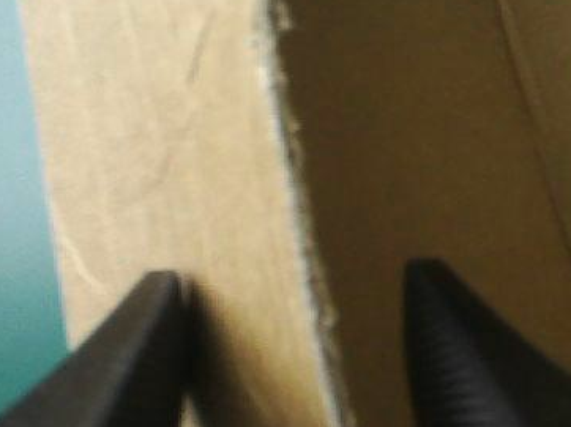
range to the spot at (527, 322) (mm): 204
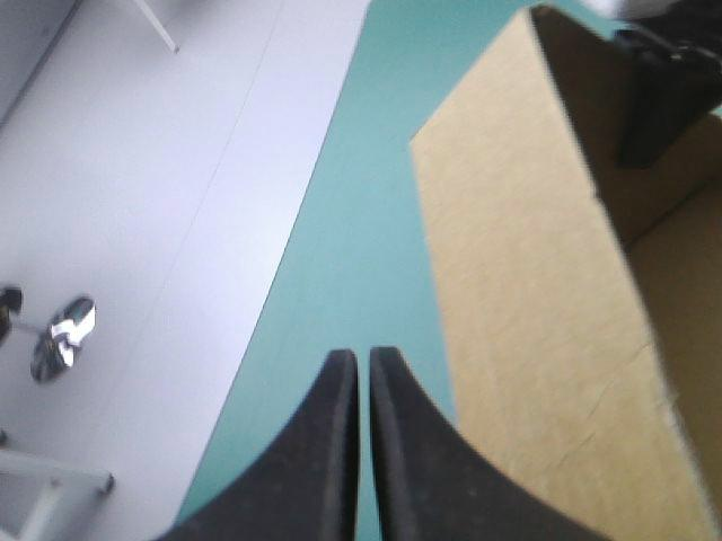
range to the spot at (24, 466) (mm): 1496
